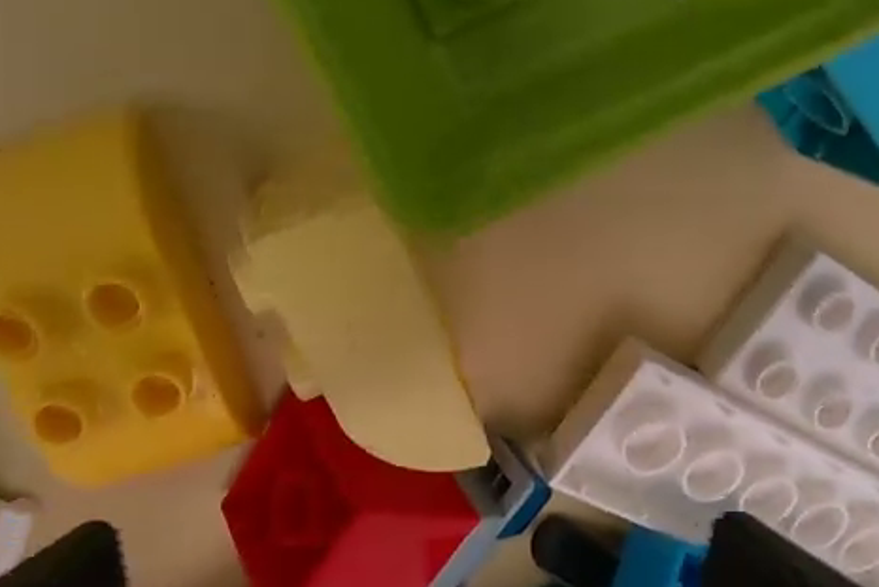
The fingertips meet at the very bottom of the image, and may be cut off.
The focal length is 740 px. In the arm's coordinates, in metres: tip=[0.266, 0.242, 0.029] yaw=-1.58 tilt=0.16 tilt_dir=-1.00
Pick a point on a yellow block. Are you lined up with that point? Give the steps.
Yellow block: pixel (95, 297)
Going straight down, the gripper lands at: (388, 424)
Offset right in the picture: about -0.046 m
Offset up in the picture: about 0.023 m
Picture right, in the arm's axes = (cos(yaw), sin(yaw)) = (cos(-1.58), sin(-1.58)) = (-0.009, -1.000)
Picture up, in the arm's axes = (-sin(yaw), cos(yaw)) = (1.000, -0.009)
Move = offset right * picture right + offset up * picture up = -0.046 * (-0.009, -1.000) + 0.023 * (1.000, -0.009) = (0.023, 0.046) m
Goal = tip + move = (0.266, 0.242) + (0.023, 0.046) = (0.289, 0.288) m
Length of the move = sqrt(0.023^2 + 0.046^2) = 0.051 m
Lined up (within 0.02 m)? 0.051 >= 0.02, so no
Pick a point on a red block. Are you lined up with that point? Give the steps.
Red block: pixel (321, 512)
Going straight down, the gripper lands at: (388, 424)
Offset right in the picture: about -0.013 m
Offset up in the picture: about -0.021 m
Picture right, in the arm's axes = (cos(yaw), sin(yaw)) = (cos(-1.58), sin(-1.58)) = (-0.009, -1.000)
Picture up, in the arm's axes = (-sin(yaw), cos(yaw)) = (1.000, -0.009)
Move = offset right * picture right + offset up * picture up = -0.013 * (-0.009, -1.000) + (-0.021) * (1.000, -0.009) = (-0.021, 0.013) m
Goal = tip + move = (0.266, 0.242) + (-0.021, 0.013) = (0.245, 0.255) m
Length of the move = sqrt((-0.021)^2 + 0.013^2) = 0.025 m
Lined up (within 0.02 m)? 0.025 >= 0.02, so no
